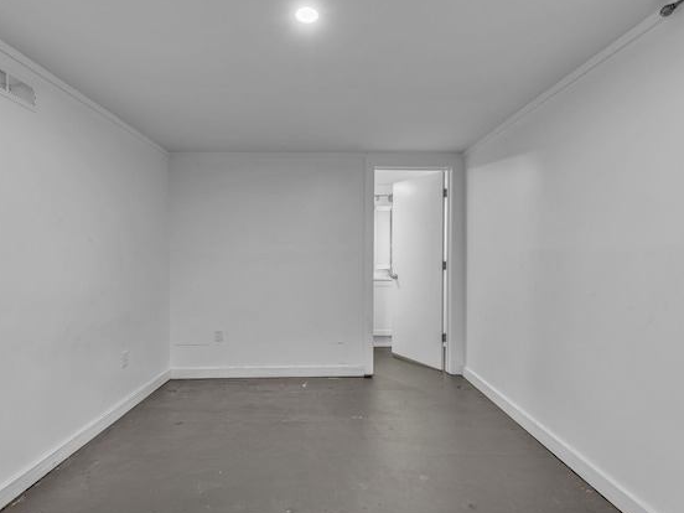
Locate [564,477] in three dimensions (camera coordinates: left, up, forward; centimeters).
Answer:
(-122, -121, 208)

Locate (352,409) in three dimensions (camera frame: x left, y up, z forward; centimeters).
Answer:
(-8, -122, 296)

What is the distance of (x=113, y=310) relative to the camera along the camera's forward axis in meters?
2.67

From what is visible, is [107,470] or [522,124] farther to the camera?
[522,124]

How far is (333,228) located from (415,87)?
5.74ft

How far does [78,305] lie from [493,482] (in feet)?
8.72

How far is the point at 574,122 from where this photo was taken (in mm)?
2167

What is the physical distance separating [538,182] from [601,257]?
74 centimetres

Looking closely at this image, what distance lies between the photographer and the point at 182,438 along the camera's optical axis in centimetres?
246

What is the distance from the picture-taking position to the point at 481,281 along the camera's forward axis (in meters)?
3.38

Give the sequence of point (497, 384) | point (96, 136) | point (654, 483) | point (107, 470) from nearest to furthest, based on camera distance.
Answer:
point (654, 483), point (107, 470), point (96, 136), point (497, 384)

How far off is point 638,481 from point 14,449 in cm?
300

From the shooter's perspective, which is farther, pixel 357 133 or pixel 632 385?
pixel 357 133

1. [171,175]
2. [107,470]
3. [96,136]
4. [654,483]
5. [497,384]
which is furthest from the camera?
[171,175]

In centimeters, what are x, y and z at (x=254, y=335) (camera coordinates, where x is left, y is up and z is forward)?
(88, -79, 371)

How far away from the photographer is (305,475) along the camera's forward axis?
6.77ft

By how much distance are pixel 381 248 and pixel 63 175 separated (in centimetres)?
393

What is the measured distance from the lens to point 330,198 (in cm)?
376

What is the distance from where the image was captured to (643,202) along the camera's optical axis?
1.72 meters

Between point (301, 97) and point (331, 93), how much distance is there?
0.20m

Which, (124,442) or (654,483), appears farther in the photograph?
(124,442)

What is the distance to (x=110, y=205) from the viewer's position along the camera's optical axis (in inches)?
105

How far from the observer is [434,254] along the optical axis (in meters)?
3.99
